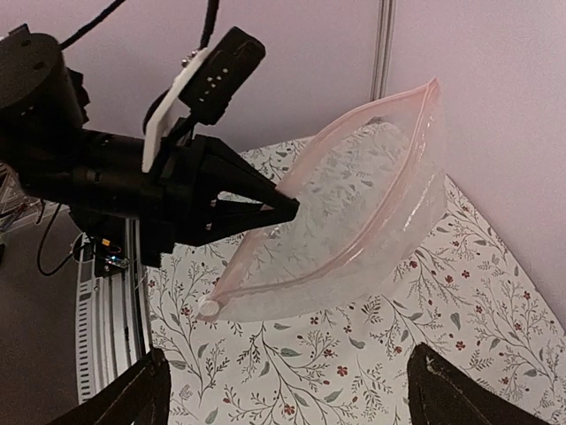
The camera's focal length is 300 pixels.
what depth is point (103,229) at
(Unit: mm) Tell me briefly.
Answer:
529 mm from the camera.
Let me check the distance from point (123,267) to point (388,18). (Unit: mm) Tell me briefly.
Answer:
859 mm
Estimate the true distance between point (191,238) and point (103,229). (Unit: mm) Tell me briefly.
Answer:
That's roughly 447 mm.
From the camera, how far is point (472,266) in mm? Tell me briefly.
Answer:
492 mm.
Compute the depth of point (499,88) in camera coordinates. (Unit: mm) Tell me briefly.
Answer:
Close to 441 mm.
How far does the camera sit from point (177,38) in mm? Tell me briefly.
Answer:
The camera is 551 mm from point (177,38).
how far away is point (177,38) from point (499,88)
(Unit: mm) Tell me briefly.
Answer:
665 mm or so.
